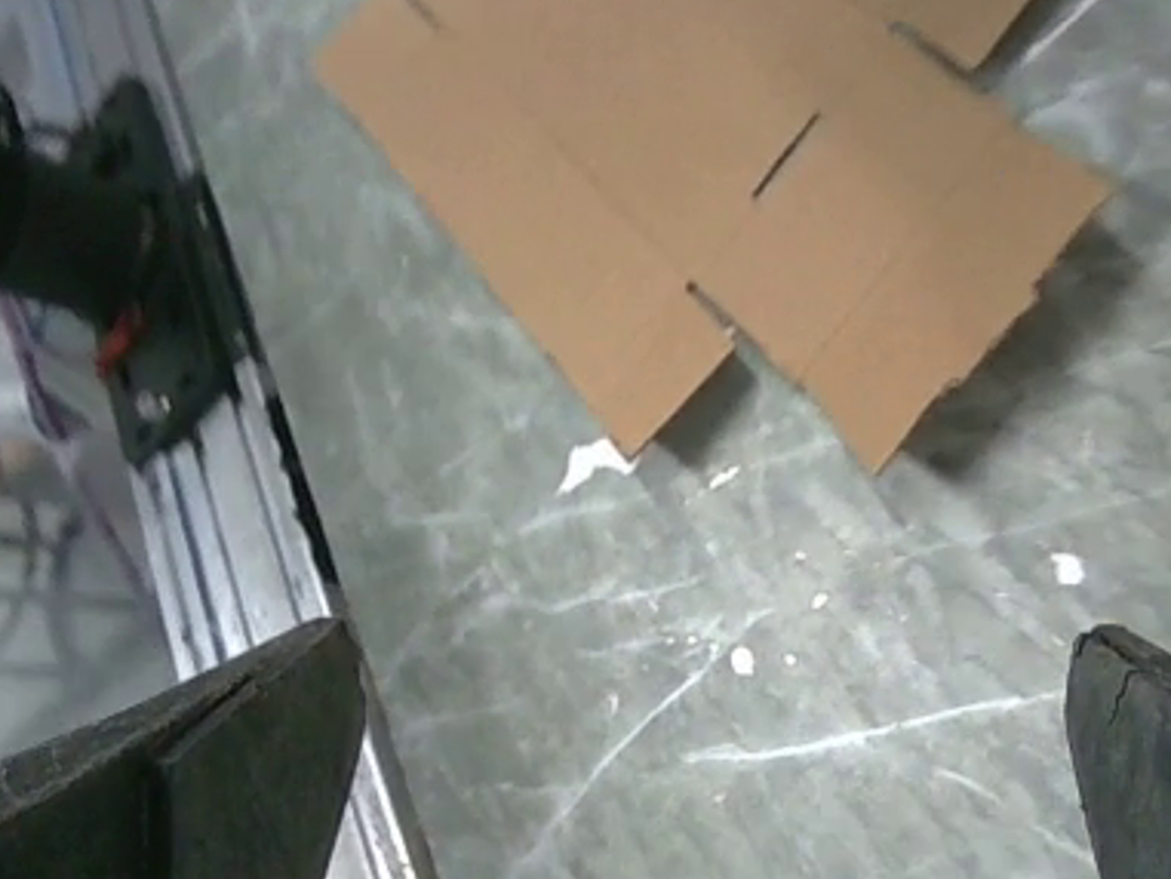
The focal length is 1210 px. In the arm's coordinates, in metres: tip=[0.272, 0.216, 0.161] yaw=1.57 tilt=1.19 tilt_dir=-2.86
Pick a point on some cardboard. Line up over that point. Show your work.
Cardboard: at (656, 90)
Where the gripper would land: (1123, 700)
Offset right in the image ≈ -0.137 m
Offset up in the image ≈ 0.196 m
Image right, in the arm's axes = (cos(yaw), sin(yaw)) = (cos(1.57), sin(1.57)) = (0.001, 1.000)
Image up, in the arm's axes = (-sin(yaw), cos(yaw)) = (-1.000, 0.001)
Move = offset right × image right + offset up × image up = -0.137 × (0.001, 1.000) + 0.196 × (-1.000, 0.001) = (-0.196, -0.137) m
Target = tip + move = (0.272, 0.216) + (-0.196, -0.137) = (0.076, 0.079) m
Length of the move = √((-0.196)² + (-0.137)²) = 0.239 m
Lined up to begin with (within 0.02 m)? 0.239 ≥ 0.02, so no
